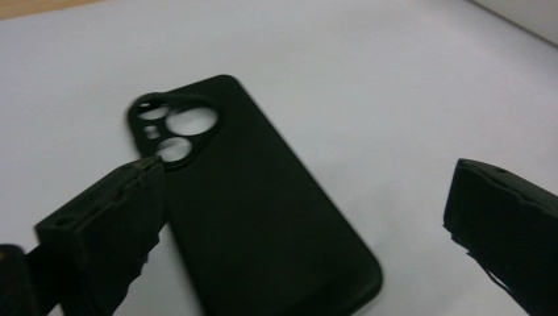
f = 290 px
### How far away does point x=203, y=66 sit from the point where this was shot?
219 mm.

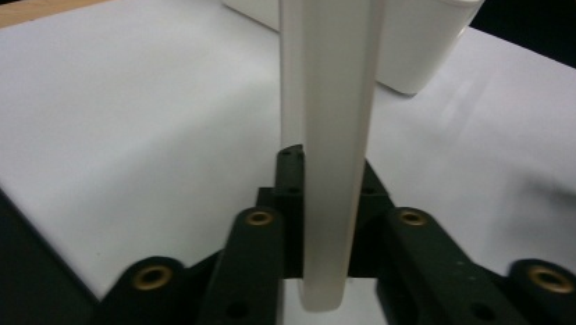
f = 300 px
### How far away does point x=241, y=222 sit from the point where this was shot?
75 mm.

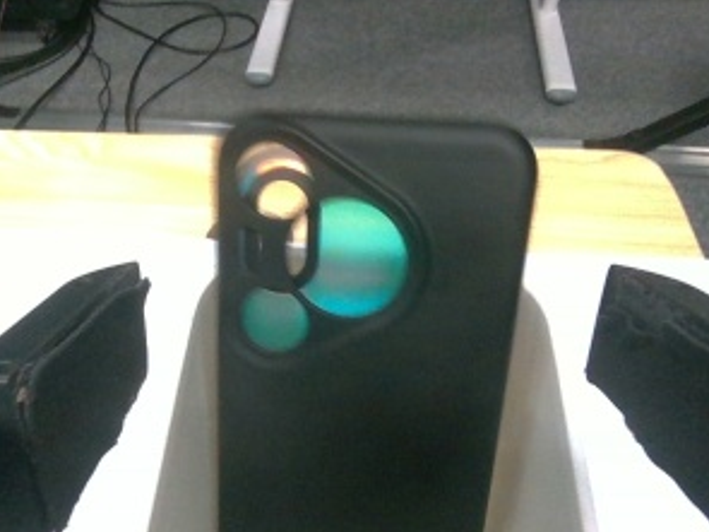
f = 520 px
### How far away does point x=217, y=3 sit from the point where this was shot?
1502 mm.

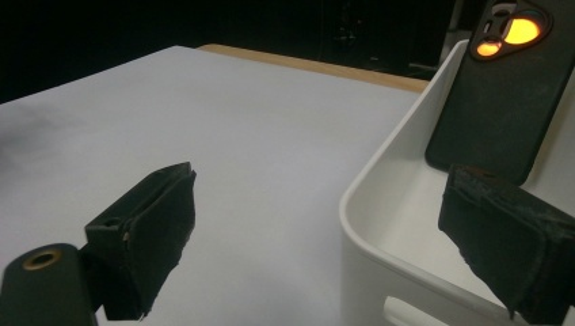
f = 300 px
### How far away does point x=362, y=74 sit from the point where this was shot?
521 mm.

